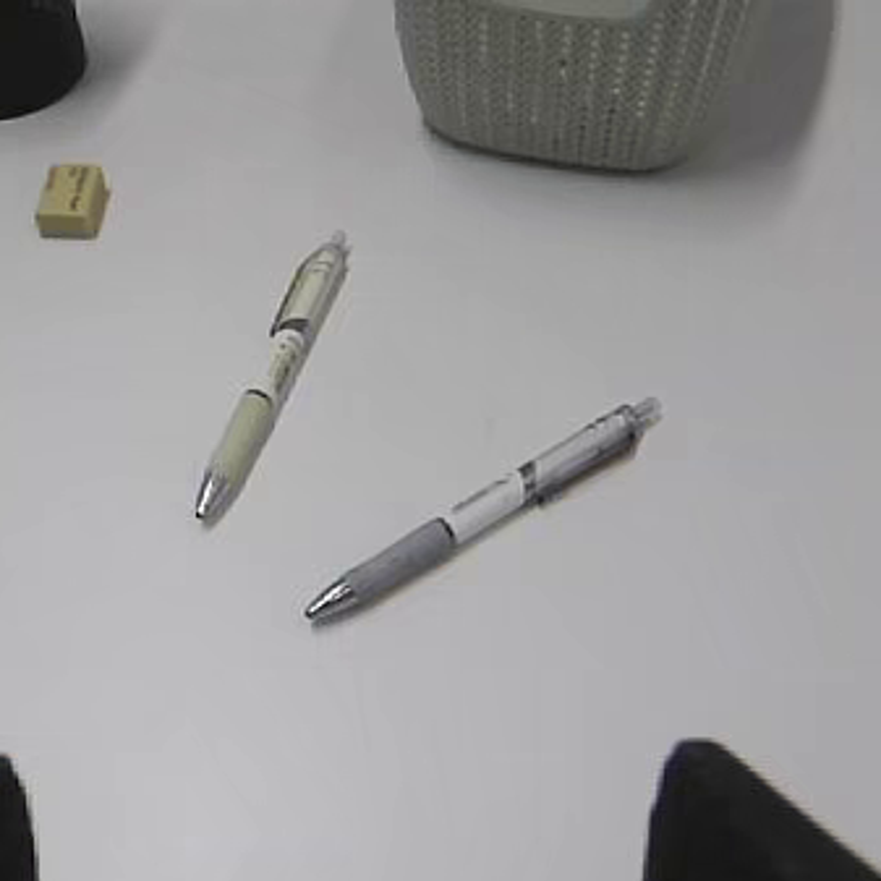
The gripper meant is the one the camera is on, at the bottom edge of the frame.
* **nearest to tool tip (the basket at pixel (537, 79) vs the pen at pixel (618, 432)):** pen
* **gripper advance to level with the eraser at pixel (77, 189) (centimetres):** 42.5
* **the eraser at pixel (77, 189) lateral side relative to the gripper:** left
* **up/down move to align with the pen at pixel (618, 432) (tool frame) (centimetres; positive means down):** 5.8
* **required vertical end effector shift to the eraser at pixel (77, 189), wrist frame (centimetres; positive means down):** -0.3
